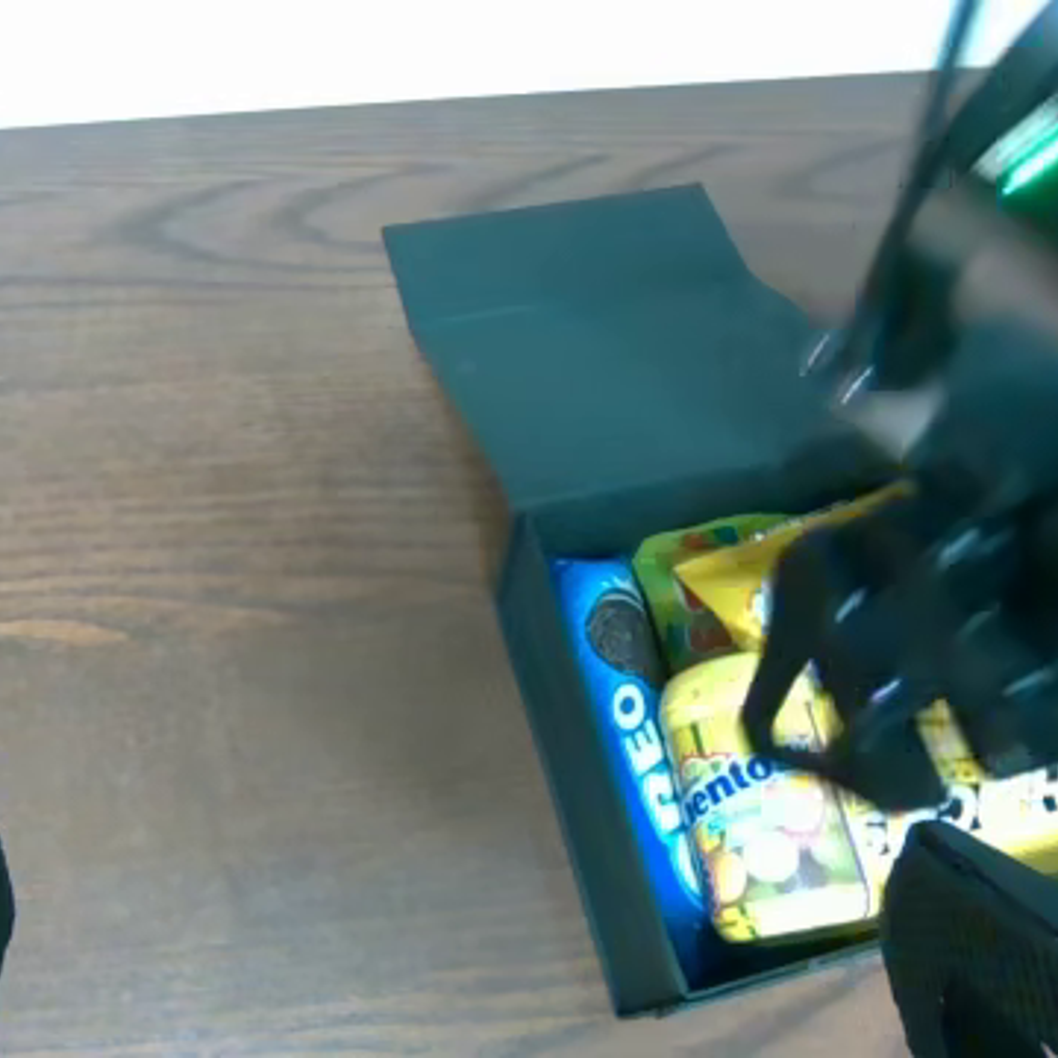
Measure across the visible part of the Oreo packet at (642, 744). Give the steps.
Real size ≈ 15.2 cm
Edge pixels: (592, 563), (699, 951)
Apparent size = √((699 - 592)² + (951 - 563)²) = 402 px
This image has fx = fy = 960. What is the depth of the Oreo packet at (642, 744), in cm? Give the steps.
Distance = focal length · real size / apparent size = 960 · 15.2 / 402 = 36.3 cm
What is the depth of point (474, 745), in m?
0.407
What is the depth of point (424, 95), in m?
0.613
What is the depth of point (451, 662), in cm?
42.4
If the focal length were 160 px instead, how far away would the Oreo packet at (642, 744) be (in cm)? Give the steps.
Distance = focal length · real size / apparent size = 160 · 15.2 / 402 = 6.0 cm
